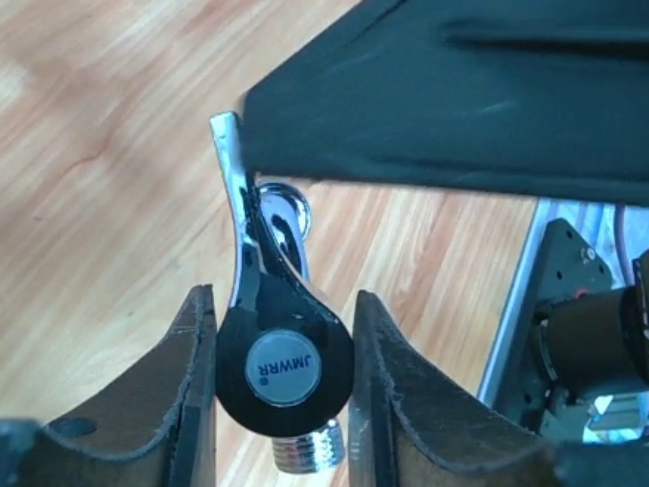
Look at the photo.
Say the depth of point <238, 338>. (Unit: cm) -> 11.5 cm, roughly.
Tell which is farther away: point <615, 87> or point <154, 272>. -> I'd go with point <154, 272>.
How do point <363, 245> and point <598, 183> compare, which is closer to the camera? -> point <598, 183>
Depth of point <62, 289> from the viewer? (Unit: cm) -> It's roughly 25.3 cm from the lens.
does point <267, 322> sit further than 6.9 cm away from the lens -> yes
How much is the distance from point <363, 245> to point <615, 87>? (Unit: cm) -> It's about 26.7 cm.
